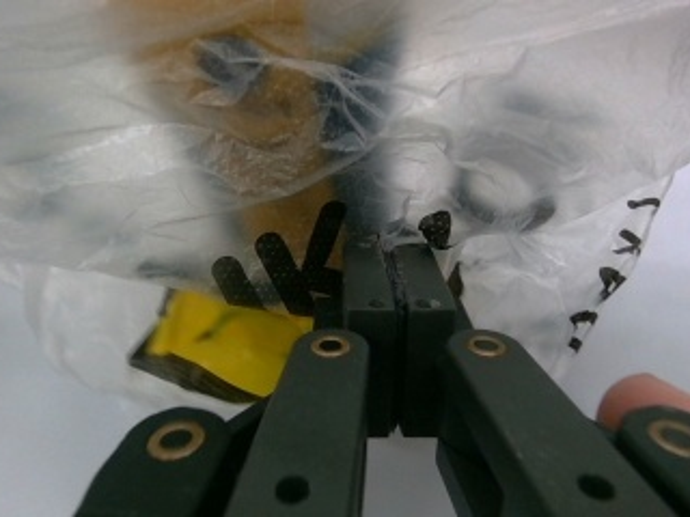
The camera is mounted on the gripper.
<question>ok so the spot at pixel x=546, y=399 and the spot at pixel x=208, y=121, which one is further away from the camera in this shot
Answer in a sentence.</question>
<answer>Of the spot at pixel x=546, y=399 and the spot at pixel x=208, y=121, the camera is farther from the spot at pixel x=208, y=121.</answer>
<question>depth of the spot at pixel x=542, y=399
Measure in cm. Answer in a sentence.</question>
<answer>From where the picture was taken, the spot at pixel x=542, y=399 is about 6.0 centimetres away.</answer>
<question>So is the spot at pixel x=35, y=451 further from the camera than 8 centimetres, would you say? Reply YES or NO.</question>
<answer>YES</answer>
